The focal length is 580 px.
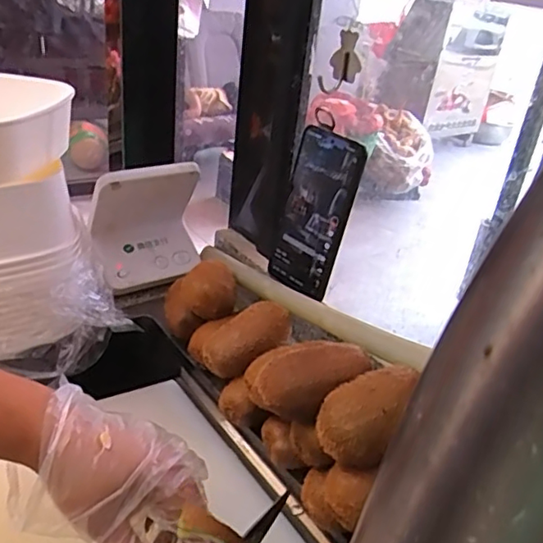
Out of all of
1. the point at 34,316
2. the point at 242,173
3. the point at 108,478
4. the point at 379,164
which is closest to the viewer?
the point at 108,478

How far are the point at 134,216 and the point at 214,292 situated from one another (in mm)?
159

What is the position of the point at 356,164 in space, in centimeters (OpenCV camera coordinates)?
(7.5, -9.4, 50.8)

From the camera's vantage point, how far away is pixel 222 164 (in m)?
2.693

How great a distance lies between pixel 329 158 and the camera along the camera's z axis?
21.09 inches

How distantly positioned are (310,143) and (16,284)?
11.57 inches

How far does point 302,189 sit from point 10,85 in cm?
30.2

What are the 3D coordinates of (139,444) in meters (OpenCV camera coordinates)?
(-0.078, 0.102, 0.345)

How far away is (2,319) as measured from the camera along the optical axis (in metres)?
0.508

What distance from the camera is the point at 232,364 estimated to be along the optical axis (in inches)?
18.89

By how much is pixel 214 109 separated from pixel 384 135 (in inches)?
32.22

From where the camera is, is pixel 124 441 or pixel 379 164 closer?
pixel 124 441

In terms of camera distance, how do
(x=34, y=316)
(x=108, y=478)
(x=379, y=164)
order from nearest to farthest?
(x=108, y=478) < (x=34, y=316) < (x=379, y=164)

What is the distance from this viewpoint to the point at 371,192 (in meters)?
2.882

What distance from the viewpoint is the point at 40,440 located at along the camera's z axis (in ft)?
1.073

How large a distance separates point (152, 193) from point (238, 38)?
2353 mm

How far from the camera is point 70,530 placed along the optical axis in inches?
13.26

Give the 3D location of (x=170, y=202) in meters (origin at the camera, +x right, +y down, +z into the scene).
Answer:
(-0.112, -0.077, 0.639)

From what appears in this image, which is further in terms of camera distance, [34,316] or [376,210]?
[376,210]

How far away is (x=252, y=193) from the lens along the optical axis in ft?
2.184

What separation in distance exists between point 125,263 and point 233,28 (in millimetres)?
2408

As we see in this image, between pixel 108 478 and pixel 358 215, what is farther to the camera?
pixel 358 215

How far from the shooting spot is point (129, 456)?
0.337m
